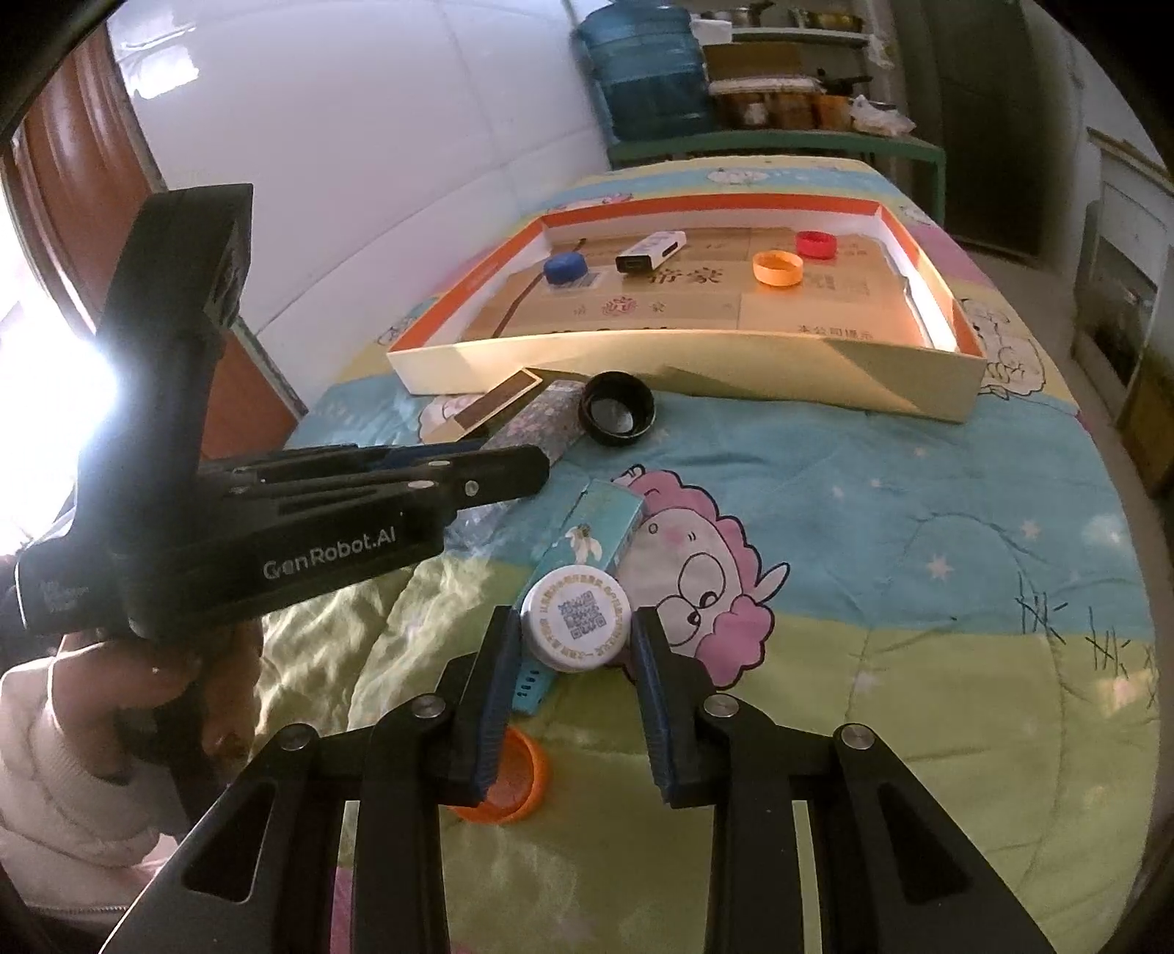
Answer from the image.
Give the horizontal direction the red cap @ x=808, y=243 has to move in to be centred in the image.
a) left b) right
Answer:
a
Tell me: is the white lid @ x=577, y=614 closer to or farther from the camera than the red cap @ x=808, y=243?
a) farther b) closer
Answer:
b
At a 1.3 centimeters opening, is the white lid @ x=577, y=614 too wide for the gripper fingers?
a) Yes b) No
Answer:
a
